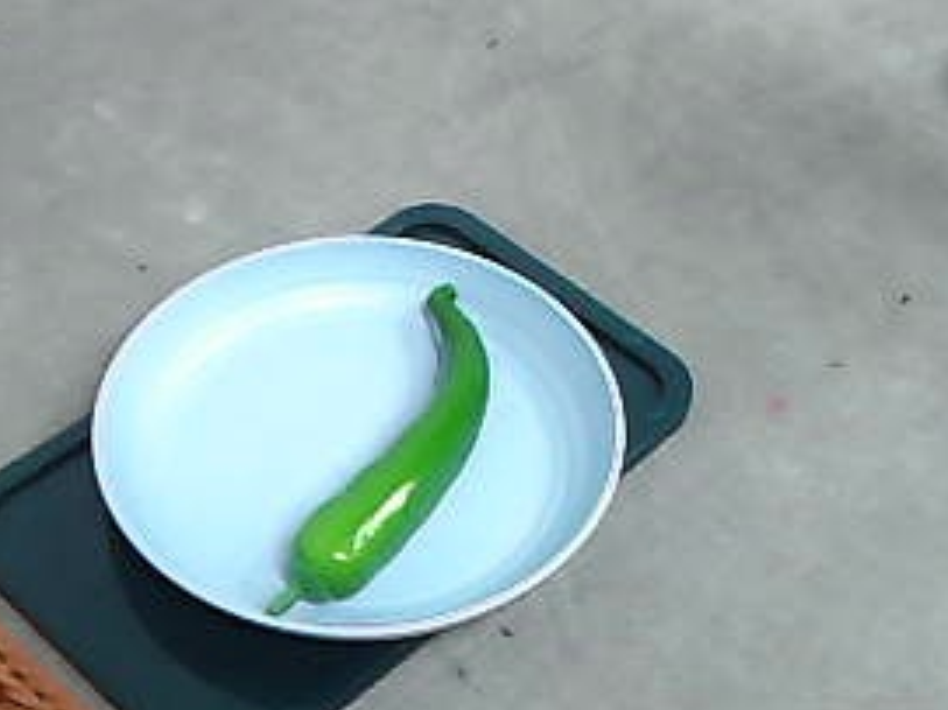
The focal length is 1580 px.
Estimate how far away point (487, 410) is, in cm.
63.7
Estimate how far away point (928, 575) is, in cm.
59.7
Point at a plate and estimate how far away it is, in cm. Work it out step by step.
Location: (285, 365)
Endpoints: (92, 437), (624, 437)
Size in the image = 624 - 92 = 532 px
Physical size ≈ 20.3 cm
Depth = focal length * physical size / size in the image = 1580 * 20.3 / 532 = 60.3 cm
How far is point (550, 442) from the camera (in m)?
0.62
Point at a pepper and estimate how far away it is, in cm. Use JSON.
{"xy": [355, 533], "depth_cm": 57.2}
